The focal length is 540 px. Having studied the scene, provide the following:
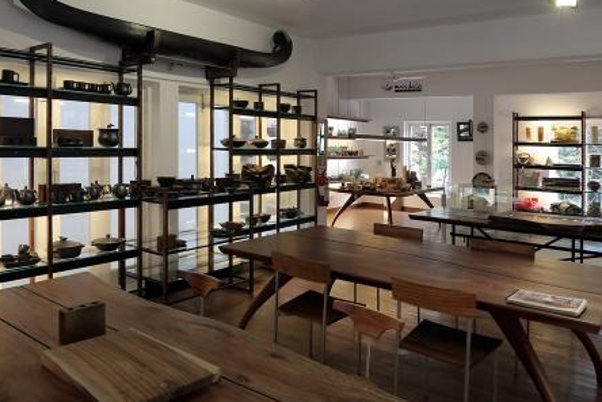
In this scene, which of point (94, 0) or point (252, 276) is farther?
point (252, 276)

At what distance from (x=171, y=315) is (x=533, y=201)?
5.95 meters

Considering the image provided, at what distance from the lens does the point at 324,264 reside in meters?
3.39

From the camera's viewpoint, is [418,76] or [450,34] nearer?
[450,34]

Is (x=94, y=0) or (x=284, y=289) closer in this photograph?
(x=94, y=0)

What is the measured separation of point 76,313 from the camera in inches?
67.6

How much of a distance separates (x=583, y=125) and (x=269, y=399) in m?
8.71

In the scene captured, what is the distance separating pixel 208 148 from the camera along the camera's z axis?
5792mm

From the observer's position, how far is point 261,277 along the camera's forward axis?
6115mm

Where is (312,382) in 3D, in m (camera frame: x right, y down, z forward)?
(0.03, 0.52, 1.57)

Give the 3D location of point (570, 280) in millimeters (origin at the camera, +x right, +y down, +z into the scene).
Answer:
(1476, 441, 3265)

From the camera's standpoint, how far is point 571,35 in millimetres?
5859

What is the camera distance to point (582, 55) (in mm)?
5866

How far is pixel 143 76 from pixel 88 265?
1.82 metres

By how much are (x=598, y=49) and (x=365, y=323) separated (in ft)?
14.2

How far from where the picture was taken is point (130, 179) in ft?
15.6

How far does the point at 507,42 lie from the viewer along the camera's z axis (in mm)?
6113

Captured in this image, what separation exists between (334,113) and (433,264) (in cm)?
453

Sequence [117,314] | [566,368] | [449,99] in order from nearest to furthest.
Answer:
1. [117,314]
2. [566,368]
3. [449,99]

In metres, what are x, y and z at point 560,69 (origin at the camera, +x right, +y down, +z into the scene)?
(3.96, -2.04, 8.99)

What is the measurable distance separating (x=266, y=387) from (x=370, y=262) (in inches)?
84.6

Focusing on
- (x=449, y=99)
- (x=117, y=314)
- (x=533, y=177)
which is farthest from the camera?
(x=449, y=99)

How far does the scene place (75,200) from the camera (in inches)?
159
